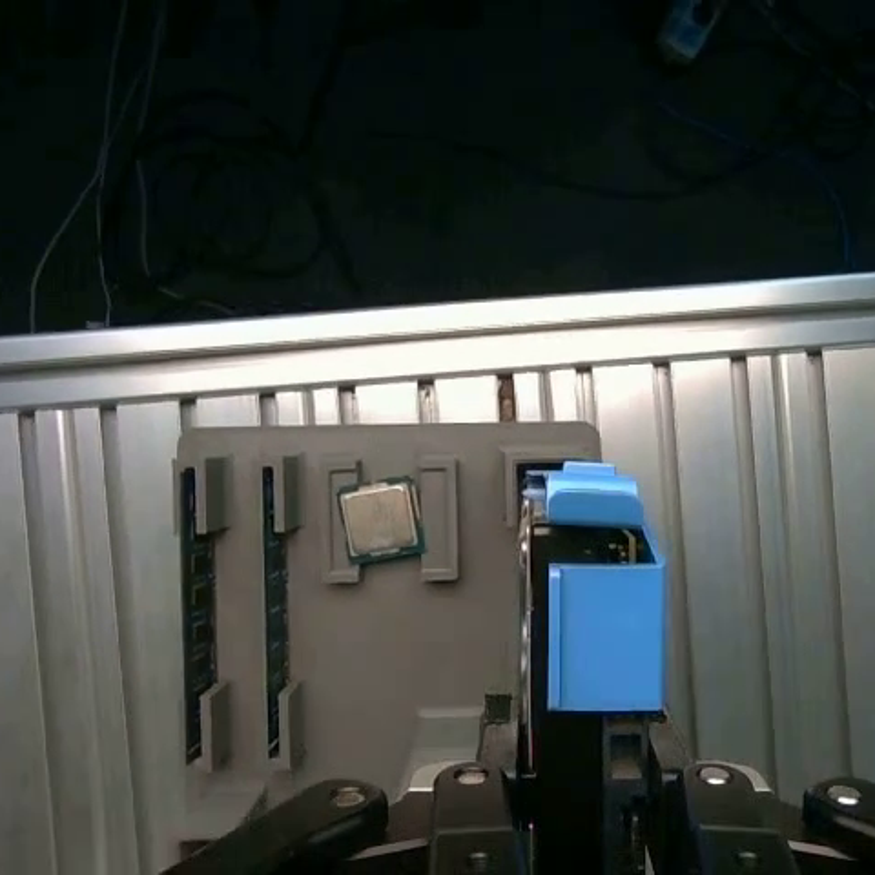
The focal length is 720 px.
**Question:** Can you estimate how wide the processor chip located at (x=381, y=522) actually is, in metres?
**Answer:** roughly 0.036m

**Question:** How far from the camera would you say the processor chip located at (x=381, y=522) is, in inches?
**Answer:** Around 13.5in.

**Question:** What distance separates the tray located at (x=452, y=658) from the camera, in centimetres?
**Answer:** It's about 35.7cm away.

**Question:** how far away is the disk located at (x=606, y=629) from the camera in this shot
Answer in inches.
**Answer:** Depth: 4.7in.

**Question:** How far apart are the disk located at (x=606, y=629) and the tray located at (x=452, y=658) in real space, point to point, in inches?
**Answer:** I get 10.1in.

